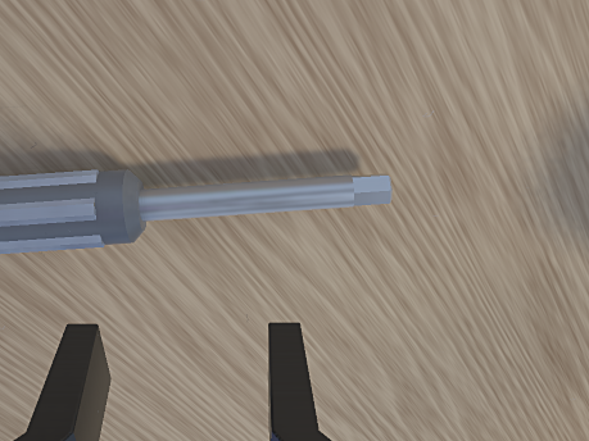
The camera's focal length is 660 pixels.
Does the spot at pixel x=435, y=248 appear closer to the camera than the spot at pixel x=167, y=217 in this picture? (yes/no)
no

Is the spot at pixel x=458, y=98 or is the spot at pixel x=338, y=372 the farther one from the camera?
the spot at pixel x=338, y=372

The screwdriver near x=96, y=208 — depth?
16 cm

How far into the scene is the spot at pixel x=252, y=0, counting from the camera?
15 cm

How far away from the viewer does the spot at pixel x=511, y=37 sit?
16 cm

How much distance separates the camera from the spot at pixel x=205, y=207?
17 cm

